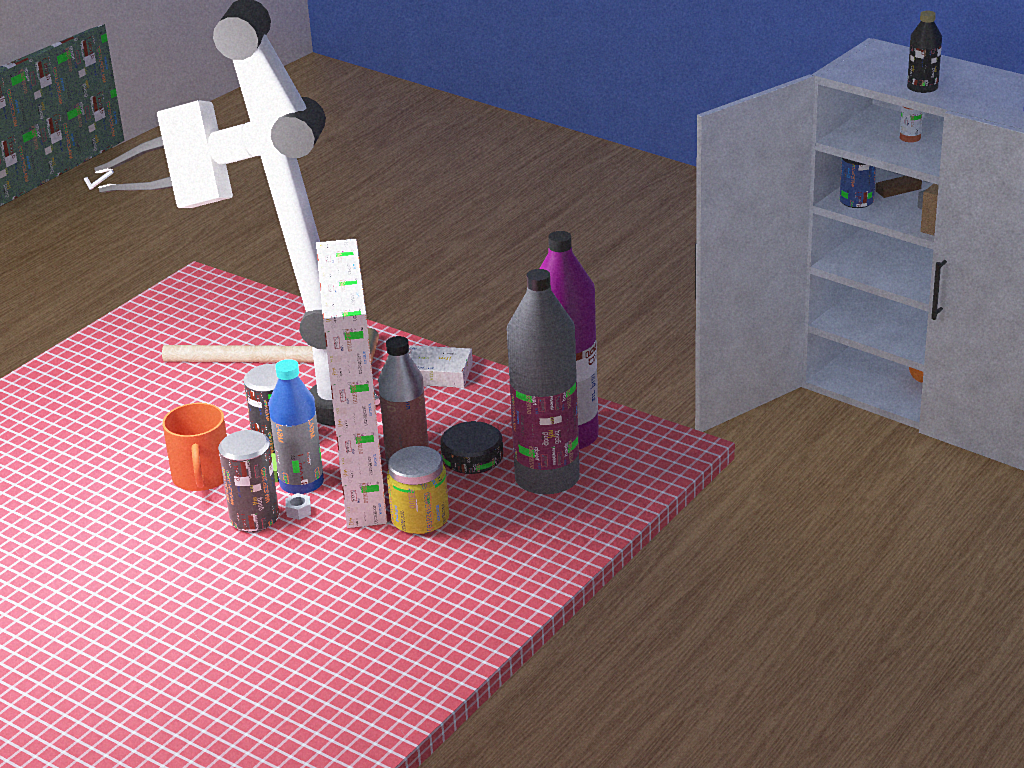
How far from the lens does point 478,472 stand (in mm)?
2627

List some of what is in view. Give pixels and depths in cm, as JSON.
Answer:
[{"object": "can", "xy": [249, 480], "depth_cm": 249.6}, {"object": "mug", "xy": [195, 445], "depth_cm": 258.1}]

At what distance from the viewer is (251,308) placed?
3.041m

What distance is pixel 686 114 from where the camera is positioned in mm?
5379

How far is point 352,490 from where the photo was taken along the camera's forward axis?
2.510m

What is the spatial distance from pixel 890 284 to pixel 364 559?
6.695 ft

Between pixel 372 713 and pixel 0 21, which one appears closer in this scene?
pixel 372 713

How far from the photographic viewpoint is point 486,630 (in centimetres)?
235.3

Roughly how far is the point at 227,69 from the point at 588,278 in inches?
143.98

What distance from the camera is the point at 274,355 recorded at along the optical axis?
288.3 centimetres

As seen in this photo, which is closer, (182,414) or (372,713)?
(372,713)

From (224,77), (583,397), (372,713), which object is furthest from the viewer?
(224,77)

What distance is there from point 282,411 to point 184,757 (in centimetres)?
52.8

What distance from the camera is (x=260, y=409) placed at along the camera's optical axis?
103.63 inches

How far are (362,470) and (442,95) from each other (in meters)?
3.578

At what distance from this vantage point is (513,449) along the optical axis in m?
2.591

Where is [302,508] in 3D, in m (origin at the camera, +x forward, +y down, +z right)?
(2.557, 0.164, -0.276)

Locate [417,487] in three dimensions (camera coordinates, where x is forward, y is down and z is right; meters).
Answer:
(2.479, 0.132, -0.121)
